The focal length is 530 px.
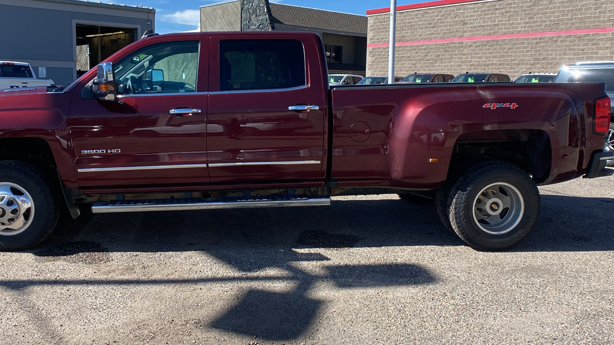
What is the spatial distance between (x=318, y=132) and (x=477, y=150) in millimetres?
1710

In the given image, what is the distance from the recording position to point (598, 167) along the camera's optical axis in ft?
17.0

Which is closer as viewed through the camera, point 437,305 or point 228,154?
point 437,305

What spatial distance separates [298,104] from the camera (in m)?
4.75

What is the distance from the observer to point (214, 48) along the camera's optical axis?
4.84 m

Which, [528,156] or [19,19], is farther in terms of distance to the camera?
[19,19]

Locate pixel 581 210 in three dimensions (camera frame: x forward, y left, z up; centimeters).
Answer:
(663, -337, -46)

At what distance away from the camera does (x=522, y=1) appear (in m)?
26.2

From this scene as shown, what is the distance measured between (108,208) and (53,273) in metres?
0.70

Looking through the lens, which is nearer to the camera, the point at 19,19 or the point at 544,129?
the point at 544,129

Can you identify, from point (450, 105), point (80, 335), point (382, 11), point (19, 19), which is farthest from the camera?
point (382, 11)

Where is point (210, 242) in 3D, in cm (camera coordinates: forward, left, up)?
(511, 95, -69)

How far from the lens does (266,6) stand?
42.4 m

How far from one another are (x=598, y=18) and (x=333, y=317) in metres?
25.3

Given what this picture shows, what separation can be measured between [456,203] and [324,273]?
147cm

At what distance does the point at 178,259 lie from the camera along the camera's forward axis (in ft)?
15.2

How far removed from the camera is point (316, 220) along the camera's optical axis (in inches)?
236

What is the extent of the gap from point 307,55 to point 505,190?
7.47ft

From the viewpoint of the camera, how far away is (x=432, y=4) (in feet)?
96.7

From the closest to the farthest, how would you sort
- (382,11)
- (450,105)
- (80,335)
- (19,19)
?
1. (80,335)
2. (450,105)
3. (19,19)
4. (382,11)

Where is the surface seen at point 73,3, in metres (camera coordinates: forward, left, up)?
(24.20, 10.96, 7.96)

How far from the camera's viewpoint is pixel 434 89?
4799 millimetres

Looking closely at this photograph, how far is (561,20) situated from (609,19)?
2.00m
